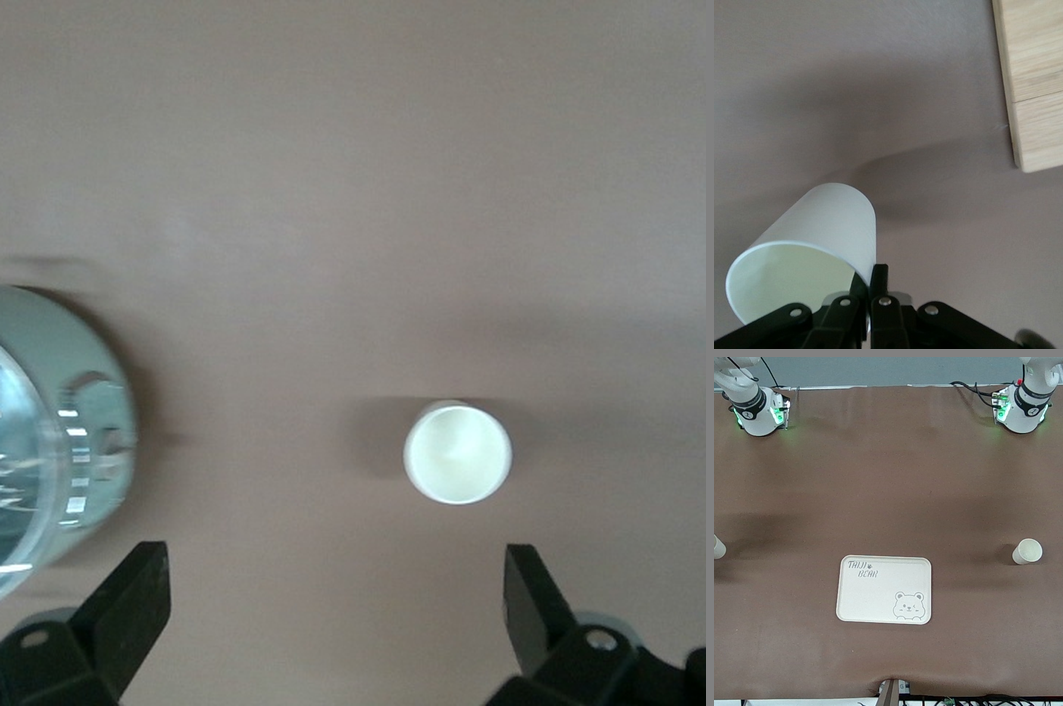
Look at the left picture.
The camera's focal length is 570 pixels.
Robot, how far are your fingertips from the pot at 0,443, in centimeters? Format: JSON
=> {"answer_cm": 43.0}
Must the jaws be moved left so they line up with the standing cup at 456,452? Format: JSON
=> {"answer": false}
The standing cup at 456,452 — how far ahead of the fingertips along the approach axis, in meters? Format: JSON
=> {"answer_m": 0.289}
